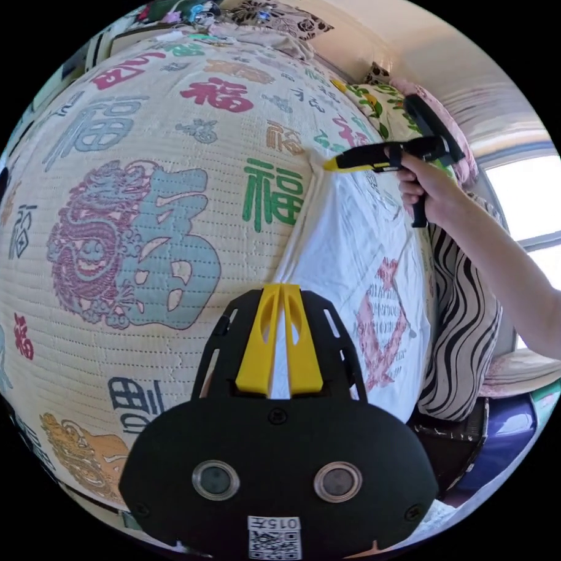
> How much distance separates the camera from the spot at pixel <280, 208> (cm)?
18.6 cm
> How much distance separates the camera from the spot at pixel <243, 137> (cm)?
17.5 cm
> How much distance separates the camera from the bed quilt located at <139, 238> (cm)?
11.2 cm
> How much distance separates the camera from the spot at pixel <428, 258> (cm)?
56.7 cm
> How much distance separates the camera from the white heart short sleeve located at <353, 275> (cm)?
23.2 cm
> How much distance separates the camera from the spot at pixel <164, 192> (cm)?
12.6 cm
